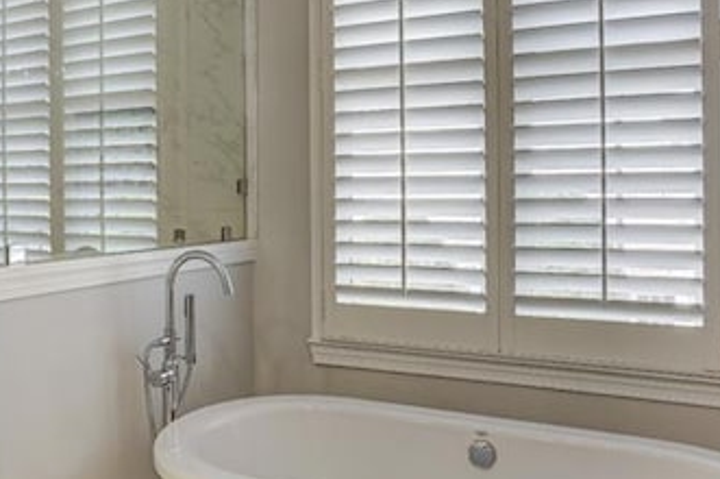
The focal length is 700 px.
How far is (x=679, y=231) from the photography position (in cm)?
195

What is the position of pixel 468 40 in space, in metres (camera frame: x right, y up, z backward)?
(0.34, 0.62, -2.17)

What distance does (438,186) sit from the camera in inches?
87.9

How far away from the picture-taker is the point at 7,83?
6.85ft

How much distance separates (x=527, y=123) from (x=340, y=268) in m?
0.79

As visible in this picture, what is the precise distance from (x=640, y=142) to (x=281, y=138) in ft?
3.98

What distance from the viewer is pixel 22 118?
2.16 m

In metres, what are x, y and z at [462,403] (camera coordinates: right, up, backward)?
(0.33, -0.53, -2.31)

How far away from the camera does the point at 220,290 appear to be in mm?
2488

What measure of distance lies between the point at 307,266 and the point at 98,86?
3.13 ft

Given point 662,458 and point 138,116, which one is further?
point 138,116

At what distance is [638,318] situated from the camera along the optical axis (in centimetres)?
202

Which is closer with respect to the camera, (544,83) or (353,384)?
(544,83)

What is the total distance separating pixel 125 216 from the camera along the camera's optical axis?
2.25 metres

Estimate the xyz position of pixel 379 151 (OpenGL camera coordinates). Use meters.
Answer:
(0.06, 0.29, -2.32)

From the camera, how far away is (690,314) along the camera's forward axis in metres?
1.97

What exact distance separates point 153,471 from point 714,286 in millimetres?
1748

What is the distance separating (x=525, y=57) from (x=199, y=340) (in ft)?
4.56

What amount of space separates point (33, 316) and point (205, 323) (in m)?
0.69

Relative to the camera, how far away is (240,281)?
102 inches

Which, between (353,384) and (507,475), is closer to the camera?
(507,475)
